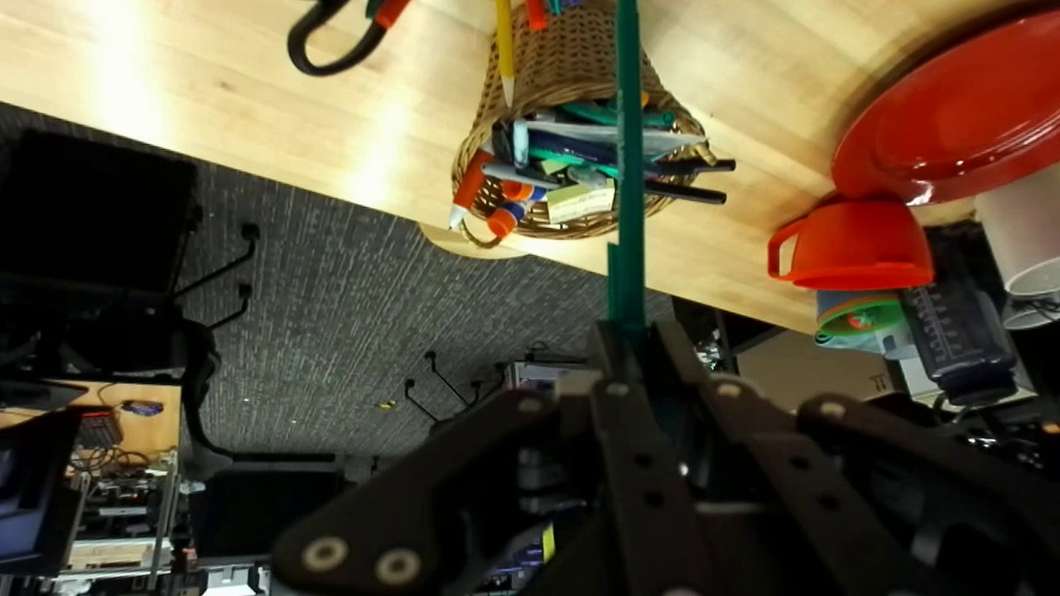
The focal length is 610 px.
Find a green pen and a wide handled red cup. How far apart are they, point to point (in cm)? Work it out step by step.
Green pen: at (631, 191), depth ≈ 16.7 cm
Wide handled red cup: at (865, 245), depth ≈ 62.7 cm
Offset in the image plane ≈ 31.9 cm
Depth offset = 62.7 - 16.7 = 46.0 cm
Straight-line distance = √(offset in the image plane² + depth offset²) = √(31.9² + 46.0²) = 56.0 cm
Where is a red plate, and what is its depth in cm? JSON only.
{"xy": [961, 117], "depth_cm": 57.1}
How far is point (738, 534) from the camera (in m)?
0.089
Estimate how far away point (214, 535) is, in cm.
512.1
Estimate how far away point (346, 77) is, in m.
0.478
